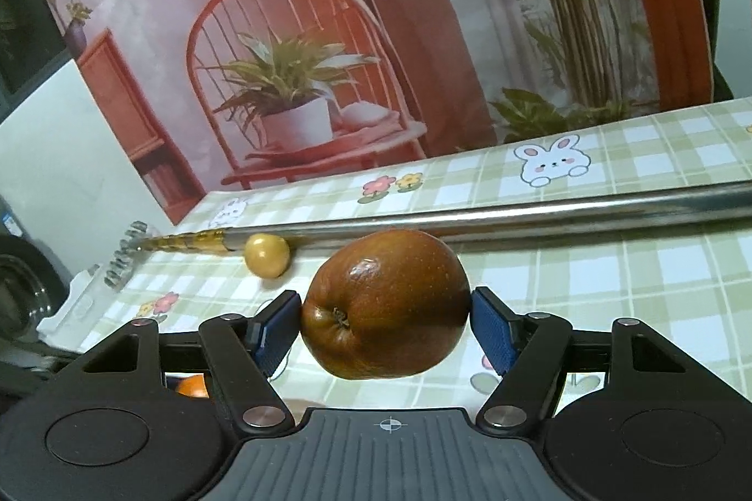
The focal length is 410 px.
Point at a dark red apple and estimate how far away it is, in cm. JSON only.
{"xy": [385, 319], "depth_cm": 12.0}
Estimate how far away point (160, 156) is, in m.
0.874
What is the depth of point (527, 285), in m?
0.276
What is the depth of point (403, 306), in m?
0.121
